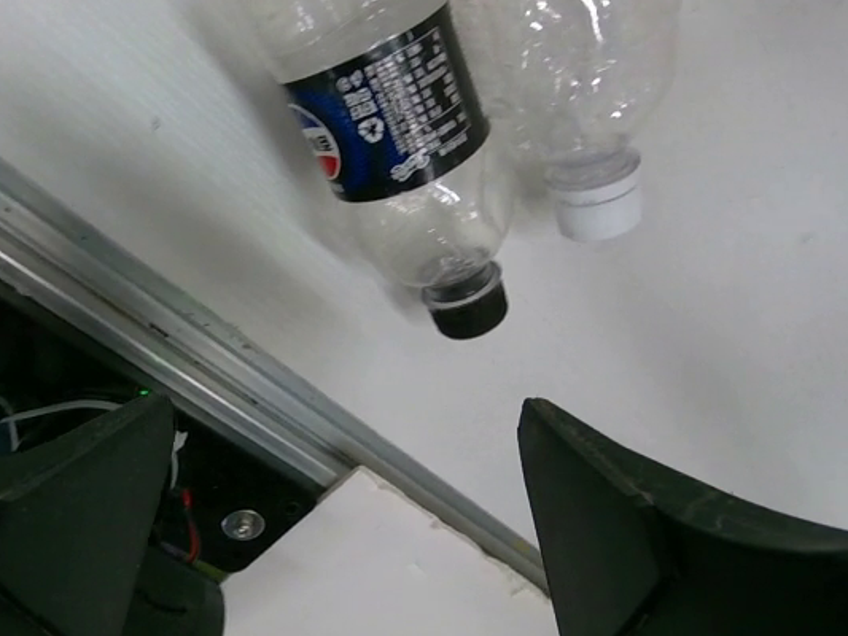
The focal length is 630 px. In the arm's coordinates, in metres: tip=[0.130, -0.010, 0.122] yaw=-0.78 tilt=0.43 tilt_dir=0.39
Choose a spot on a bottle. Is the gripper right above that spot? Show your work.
Bottle: at (353, 31)
Going straight down, the gripper lands at: (304, 248)
Gap right in the picture ≈ 0.013 m
Gap up in the picture ≈ 0.079 m
Picture right, in the arm's axes = (cos(yaw), sin(yaw)) = (cos(-0.78), sin(-0.78)) = (0.711, -0.703)
Picture up, in the arm's axes = (-sin(yaw), cos(yaw)) = (0.703, 0.711)
Move = gap right * picture right + gap up * picture up = 0.013 * (0.711, -0.703) + 0.079 * (0.703, 0.711) = (0.065, 0.047) m
Target = tip + move = (0.130, -0.010) + (0.065, 0.047) = (0.195, 0.037) m
Length of the move = sqrt(0.065^2 + 0.047^2) = 0.080 m
Lined up (within 0.02 m)? 0.080 >= 0.02, so no
